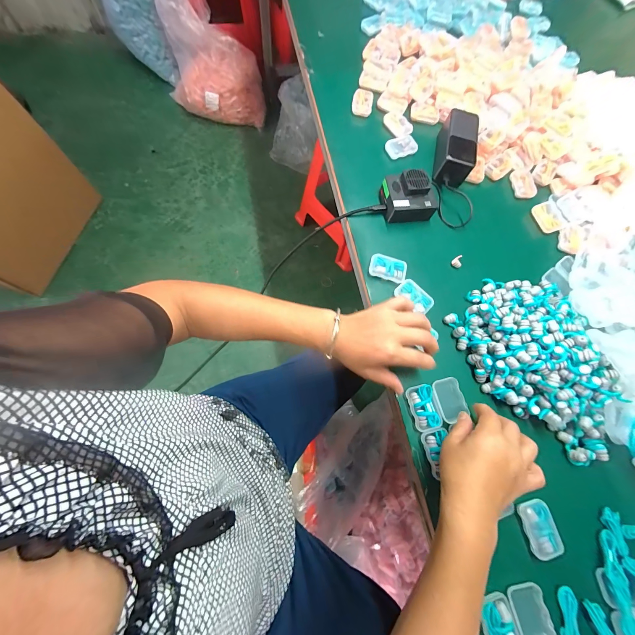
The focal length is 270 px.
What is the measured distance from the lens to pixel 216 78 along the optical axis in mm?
1289

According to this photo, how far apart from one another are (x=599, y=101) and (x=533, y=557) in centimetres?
80.8

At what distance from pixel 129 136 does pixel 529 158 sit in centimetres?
186.0

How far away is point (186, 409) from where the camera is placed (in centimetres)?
30.7

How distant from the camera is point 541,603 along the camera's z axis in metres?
0.302

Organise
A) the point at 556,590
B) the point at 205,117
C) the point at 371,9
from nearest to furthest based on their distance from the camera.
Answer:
the point at 556,590
the point at 371,9
the point at 205,117

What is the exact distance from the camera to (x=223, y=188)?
52.24 inches

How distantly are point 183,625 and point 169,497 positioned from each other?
0.080 metres

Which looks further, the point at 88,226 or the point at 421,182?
the point at 88,226

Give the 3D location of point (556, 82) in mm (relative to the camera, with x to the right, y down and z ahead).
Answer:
(495, -487, 568)

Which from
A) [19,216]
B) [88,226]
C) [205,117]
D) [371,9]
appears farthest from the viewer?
[205,117]

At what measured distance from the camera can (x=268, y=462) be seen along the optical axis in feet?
1.270

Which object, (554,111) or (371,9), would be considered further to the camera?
(371,9)

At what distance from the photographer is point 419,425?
349 mm

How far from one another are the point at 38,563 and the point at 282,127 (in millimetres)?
1621

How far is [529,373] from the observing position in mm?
363

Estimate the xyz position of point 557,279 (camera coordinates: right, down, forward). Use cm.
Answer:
(39.8, -6.4, 45.4)

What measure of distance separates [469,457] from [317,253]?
3.513 ft

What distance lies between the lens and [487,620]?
0.291m

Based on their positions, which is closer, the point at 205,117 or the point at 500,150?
the point at 500,150

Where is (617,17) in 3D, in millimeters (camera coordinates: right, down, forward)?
(888, -888, 811)

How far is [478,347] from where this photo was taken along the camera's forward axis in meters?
0.376

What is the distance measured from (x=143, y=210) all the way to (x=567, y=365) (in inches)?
61.20
